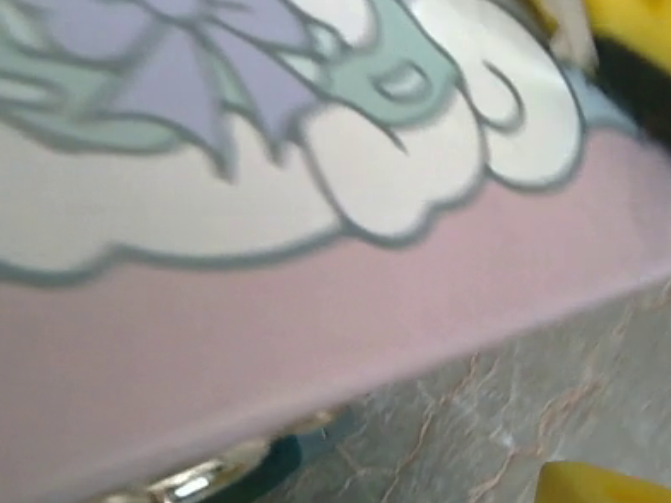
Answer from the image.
Prompt: From this vantage point, how far off is the tin box at column 307, row 329, in m?
Response: 0.047 m

Prompt: The spot at column 156, row 349 or the spot at column 635, row 363, which one's closer?
Response: The spot at column 156, row 349

Prompt: Depth estimate for the spot at column 79, row 31, please. Report lengths in m.
Response: 0.045 m

Prompt: Distance from camera to the spot at column 512, row 370 minus distance to the spot at column 442, row 481: what is it, in m?
Response: 0.021 m

Prompt: Depth estimate for the spot at column 432, row 483, please. Report lengths in m.
Response: 0.132 m

